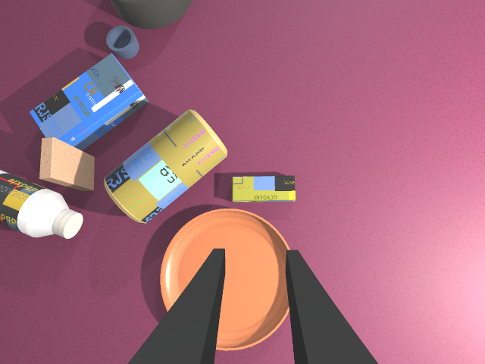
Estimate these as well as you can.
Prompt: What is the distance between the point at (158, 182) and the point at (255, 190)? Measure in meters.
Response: 0.106

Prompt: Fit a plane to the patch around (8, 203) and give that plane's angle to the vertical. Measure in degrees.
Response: 89

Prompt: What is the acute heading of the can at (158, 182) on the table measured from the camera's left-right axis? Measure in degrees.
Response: 40

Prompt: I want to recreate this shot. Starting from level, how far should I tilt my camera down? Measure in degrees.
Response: 79

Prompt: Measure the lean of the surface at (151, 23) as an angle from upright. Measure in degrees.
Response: 0

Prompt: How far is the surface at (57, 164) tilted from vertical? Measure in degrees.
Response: 0

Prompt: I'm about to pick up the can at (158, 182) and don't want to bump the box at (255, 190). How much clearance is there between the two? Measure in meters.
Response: 0.022

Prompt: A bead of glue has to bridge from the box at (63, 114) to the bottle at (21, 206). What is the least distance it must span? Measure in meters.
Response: 0.041

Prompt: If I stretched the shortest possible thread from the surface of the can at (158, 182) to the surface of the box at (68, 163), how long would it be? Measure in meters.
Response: 0.035

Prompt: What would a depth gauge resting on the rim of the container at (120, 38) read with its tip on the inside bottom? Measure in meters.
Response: 0.018

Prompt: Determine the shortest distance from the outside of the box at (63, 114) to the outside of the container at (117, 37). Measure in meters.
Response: 0.008

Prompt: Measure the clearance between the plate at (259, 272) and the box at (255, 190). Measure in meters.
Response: 0.009

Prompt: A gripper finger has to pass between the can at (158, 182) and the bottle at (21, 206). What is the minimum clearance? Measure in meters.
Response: 0.048

